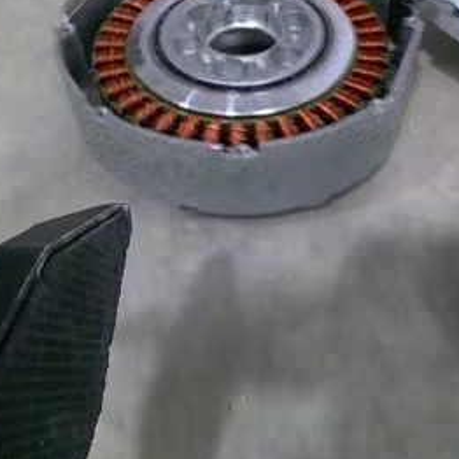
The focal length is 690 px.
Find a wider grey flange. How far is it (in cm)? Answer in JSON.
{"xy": [293, 172], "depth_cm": 16.0}
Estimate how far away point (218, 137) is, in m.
0.163
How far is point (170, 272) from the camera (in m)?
0.162
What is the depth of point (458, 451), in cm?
13.7
